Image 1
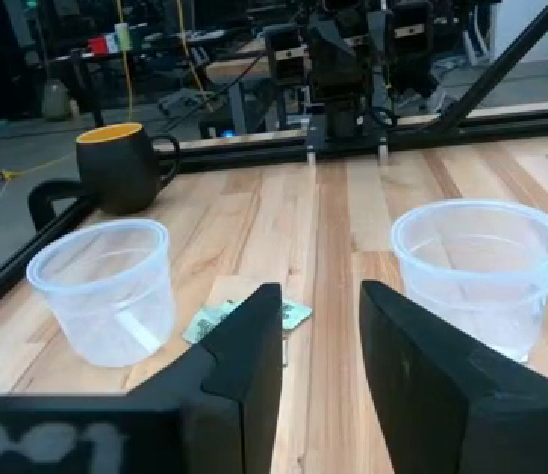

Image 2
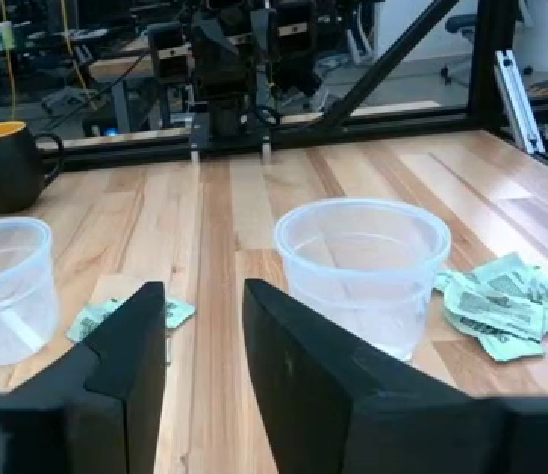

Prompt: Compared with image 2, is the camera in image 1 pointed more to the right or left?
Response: left

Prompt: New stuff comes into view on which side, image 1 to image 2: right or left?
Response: right

